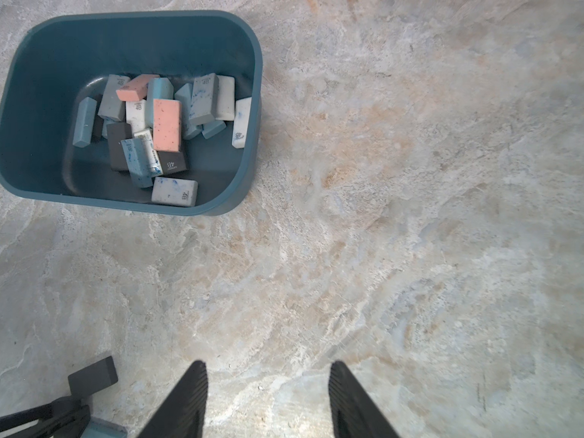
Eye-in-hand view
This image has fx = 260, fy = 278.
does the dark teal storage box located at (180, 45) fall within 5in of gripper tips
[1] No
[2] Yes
1
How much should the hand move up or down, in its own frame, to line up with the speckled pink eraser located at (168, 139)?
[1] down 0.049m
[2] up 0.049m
2
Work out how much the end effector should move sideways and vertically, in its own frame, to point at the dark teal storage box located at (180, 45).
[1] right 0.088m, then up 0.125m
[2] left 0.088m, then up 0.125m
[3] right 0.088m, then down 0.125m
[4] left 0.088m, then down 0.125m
2
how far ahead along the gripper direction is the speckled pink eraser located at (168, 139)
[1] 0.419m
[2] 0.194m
2
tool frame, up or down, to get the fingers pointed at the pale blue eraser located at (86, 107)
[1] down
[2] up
2
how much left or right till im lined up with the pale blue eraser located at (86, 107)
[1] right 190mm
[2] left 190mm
2
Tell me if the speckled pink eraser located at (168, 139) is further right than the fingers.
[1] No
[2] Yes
1
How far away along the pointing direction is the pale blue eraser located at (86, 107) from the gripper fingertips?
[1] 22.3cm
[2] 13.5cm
1
